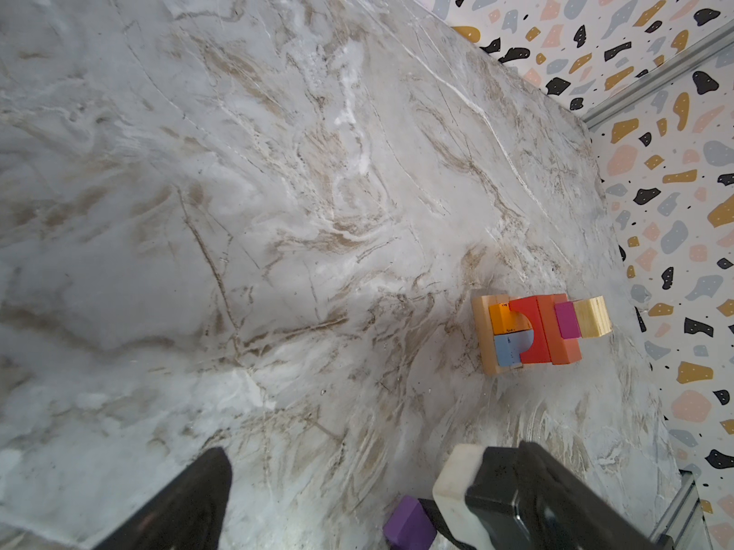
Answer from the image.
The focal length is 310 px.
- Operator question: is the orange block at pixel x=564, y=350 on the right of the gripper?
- Yes.
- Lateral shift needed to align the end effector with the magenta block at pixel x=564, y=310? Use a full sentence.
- Measured left/right from the fingertips, the magenta block at pixel x=564, y=310 sits 171 millimetres to the right.
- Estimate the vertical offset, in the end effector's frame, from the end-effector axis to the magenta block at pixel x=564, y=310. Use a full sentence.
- The gripper's vertical error to the magenta block at pixel x=564, y=310, expressed in its own frame, is 54 millimetres down.
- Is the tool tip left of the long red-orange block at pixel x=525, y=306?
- Yes.
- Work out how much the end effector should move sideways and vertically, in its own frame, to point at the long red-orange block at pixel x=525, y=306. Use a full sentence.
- The in-plane displacement from the gripper axis to the long red-orange block at pixel x=525, y=306 amounts to 150 millimetres to the right and 66 millimetres down.
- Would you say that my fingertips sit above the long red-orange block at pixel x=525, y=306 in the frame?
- No.
